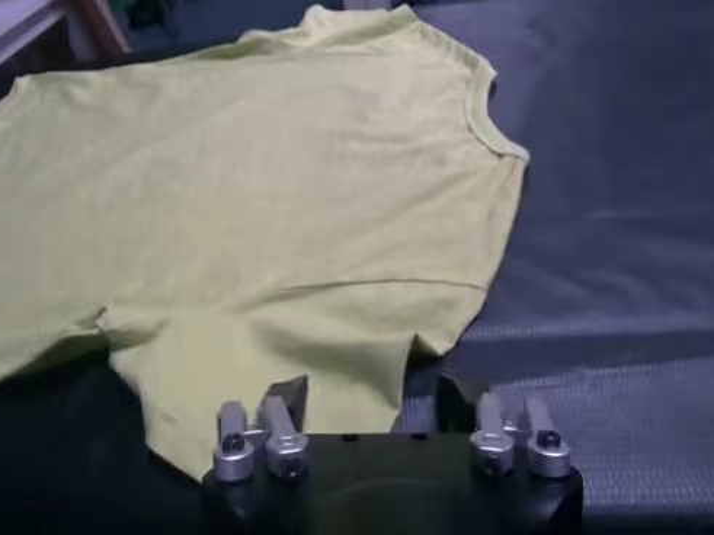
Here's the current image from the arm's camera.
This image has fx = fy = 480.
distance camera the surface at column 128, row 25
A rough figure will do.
Approx. 345 cm
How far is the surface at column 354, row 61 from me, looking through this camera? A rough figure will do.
Approx. 51 cm
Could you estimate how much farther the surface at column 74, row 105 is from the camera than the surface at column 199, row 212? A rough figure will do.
Approx. 19 cm
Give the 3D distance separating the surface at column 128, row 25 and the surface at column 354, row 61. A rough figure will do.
Approx. 371 cm
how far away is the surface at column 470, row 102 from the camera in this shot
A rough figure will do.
Approx. 42 cm
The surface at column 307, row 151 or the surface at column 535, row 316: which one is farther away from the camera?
The surface at column 307, row 151
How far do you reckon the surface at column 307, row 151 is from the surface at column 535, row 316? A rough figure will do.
Approx. 23 cm
